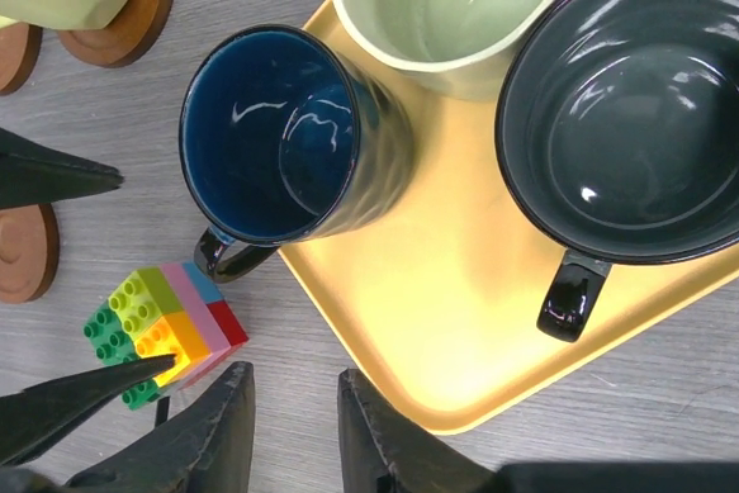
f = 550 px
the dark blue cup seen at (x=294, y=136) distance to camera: 11.7in
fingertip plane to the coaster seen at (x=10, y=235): 10.0in
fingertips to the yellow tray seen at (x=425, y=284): 6.3in
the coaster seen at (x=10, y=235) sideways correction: left 9.3in
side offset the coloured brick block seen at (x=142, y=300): left 3.6in
